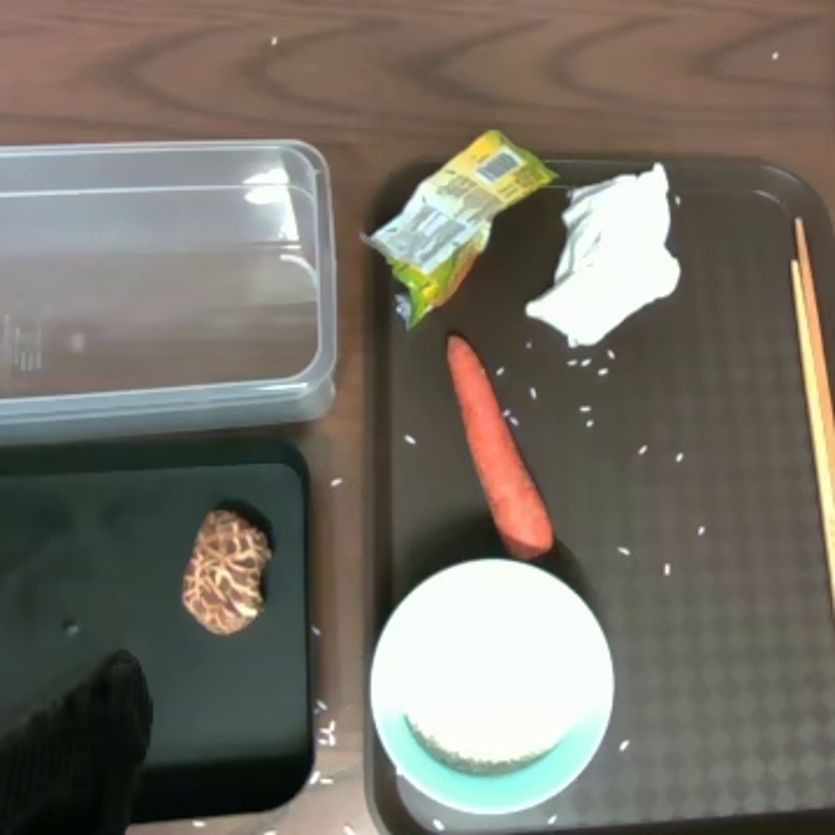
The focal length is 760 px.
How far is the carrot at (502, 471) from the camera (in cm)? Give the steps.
Actual size ~ 13.6 cm
Opposite edges: (449, 338), (536, 555)
Size in pixels = sqrt((536 - 449)**2 + (555 - 338)**2) = 234 px
Distance from the camera = focal length * actual size / size in pixels = 760 * 13.6 / 234 = 44.2 cm
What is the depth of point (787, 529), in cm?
45.0
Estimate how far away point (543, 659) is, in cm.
39.8
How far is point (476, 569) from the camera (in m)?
0.383
